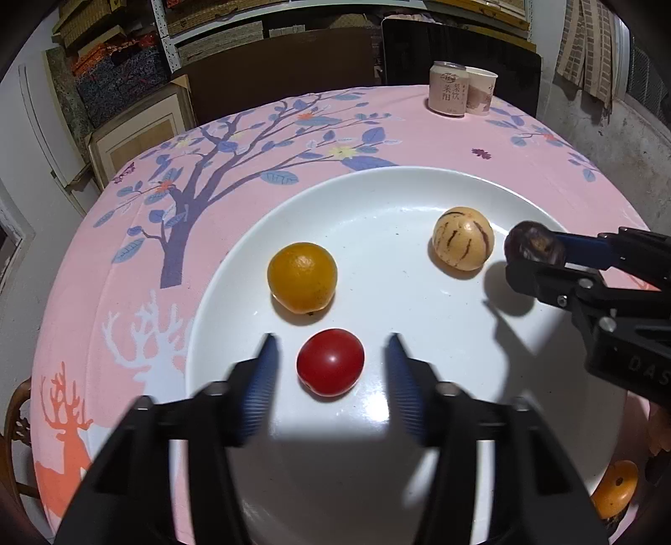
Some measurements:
Of the two, the surface at x=315, y=328 and the surface at x=326, y=67, the farther is the surface at x=326, y=67.
The actual distance between the surface at x=438, y=353 and the surface at x=315, y=328 is close to 6.9 cm.
The range from the camera to the surface at x=306, y=61 is 82.1 cm.
A straight line from the surface at x=392, y=128 to the surface at x=547, y=338 would be 29.9 cm long.
The depth at the surface at x=438, y=353 is 12.6 cm.
Measured from the camera, the surface at x=547, y=338 is 11.7 cm away.
The distance between the camera and the surface at x=214, y=180 comes out to 25.6 cm.
The surface at x=306, y=61 and the surface at x=214, y=180 are 99.3 cm apart.
